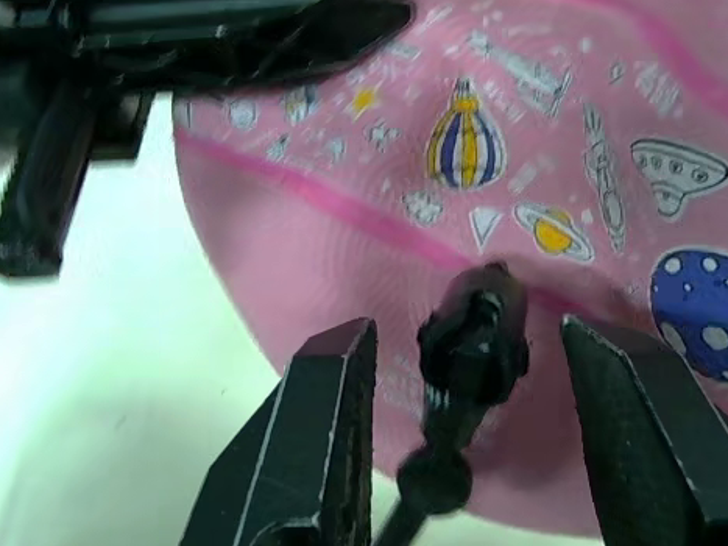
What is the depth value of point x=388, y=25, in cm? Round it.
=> Its depth is about 12 centimetres.
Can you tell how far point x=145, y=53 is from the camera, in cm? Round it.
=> Close to 13 centimetres.
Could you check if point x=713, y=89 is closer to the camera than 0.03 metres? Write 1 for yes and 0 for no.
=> 0
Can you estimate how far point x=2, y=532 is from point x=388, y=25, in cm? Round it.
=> Just about 29 centimetres.
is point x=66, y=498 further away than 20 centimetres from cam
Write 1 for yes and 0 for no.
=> 1
